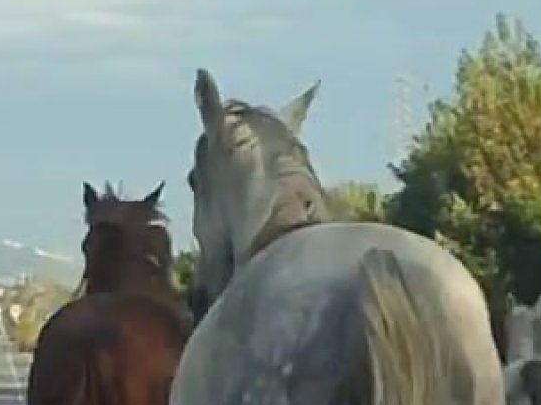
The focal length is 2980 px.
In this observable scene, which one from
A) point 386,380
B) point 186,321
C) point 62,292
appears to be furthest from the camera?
point 62,292

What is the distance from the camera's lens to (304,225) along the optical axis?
9530mm

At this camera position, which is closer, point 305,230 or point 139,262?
point 305,230

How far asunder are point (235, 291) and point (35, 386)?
17.2ft

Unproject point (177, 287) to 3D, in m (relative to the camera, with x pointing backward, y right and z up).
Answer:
(-16.31, -0.51, -0.47)

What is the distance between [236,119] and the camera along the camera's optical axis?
9.86m

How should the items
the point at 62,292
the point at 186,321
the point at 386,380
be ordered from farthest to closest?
the point at 62,292 → the point at 186,321 → the point at 386,380

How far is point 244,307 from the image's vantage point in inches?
340

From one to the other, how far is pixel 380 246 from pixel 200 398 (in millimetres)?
736

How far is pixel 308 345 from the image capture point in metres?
8.36

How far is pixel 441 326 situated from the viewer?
8318 millimetres

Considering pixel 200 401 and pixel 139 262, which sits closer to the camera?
pixel 200 401

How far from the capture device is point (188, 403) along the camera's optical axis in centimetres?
887

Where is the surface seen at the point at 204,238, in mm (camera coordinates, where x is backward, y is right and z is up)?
(-10187, -226, -124)

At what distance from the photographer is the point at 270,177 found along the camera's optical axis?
9.75 metres

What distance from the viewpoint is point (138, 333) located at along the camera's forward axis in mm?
13728

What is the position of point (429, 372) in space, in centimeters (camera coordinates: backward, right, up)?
(-827, 44, -47)

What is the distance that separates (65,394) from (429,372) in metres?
5.71

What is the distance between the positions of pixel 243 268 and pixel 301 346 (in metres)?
0.78

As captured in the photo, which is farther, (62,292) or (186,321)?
(62,292)

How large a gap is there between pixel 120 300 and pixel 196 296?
3187 millimetres

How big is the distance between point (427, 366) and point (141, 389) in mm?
5554

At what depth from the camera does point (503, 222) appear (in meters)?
65.8
